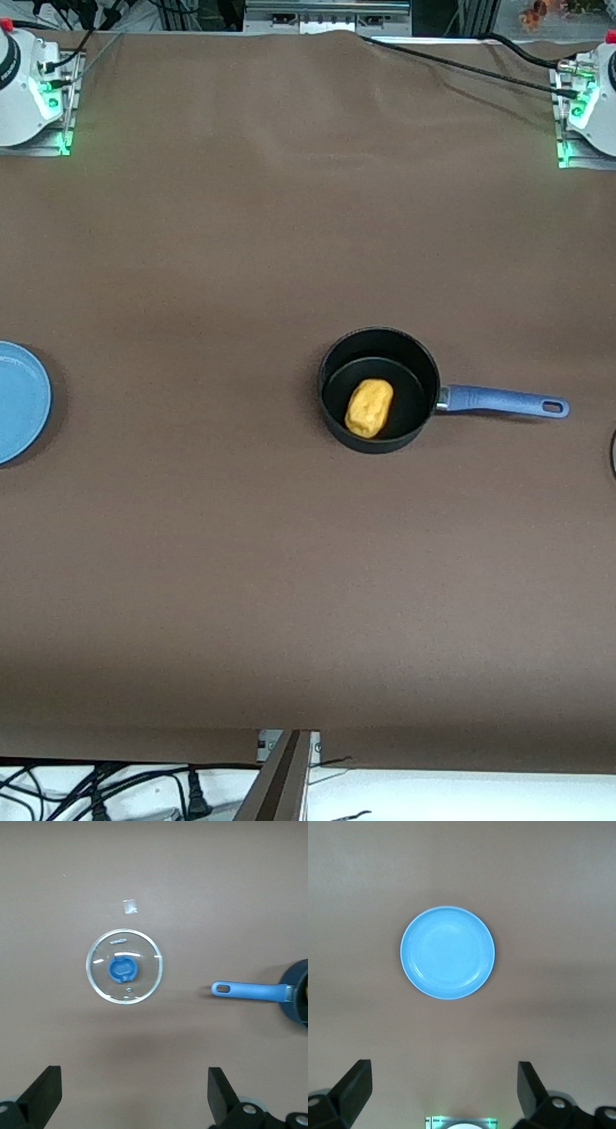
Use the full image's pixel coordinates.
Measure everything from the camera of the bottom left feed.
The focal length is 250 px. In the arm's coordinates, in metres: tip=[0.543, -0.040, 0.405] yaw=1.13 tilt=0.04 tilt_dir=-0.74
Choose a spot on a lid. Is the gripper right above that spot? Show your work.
Lid: pixel (124, 967)
Spot straight below the gripper: (149, 981)
Error right in the image ≈ -0.054 m
Error up in the image ≈ 0.037 m
Image right, in the arm's axes = (cos(yaw), sin(yaw)) = (cos(1.13), sin(1.13)) = (0.427, 0.904)
Image up, in the arm's axes = (-sin(yaw), cos(yaw)) = (-0.904, 0.427)
Move = error right × image right + error up × image up = -0.054 × (0.427, 0.904) + 0.037 × (-0.904, 0.427) = (-0.057, -0.033) m
Goal = tip + move = (0.543, -0.040) + (-0.057, -0.033) = (0.486, -0.073) m
Length of the move = √((-0.057)² + (-0.033)²) = 0.066 m
Lined up (within 0.02 m)? 0.066 ≥ 0.02, so no
